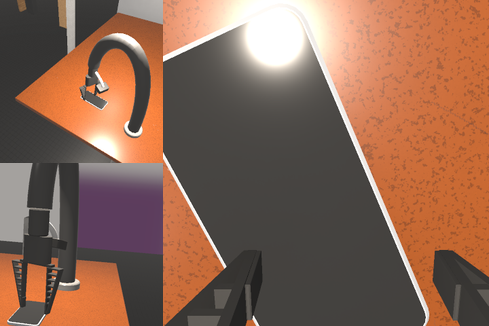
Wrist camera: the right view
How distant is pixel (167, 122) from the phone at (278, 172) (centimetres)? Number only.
4.6

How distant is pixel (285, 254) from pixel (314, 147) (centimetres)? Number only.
4.7

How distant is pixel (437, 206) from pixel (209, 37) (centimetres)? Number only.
11.3

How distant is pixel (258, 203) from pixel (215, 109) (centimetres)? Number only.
4.0

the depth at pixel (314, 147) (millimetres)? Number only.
151

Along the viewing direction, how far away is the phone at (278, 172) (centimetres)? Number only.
15.4

